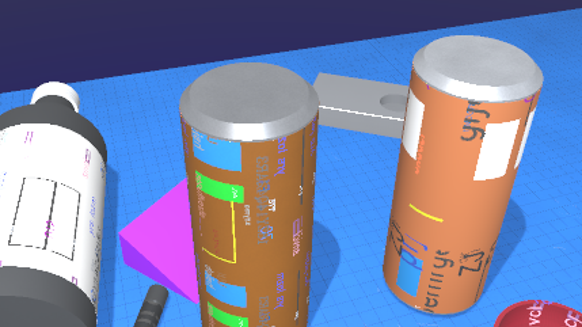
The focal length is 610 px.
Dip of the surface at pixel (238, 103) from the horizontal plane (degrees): 0 deg
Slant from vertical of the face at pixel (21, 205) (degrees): 79 deg
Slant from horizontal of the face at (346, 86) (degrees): 0 deg
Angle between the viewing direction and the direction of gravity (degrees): 52 deg
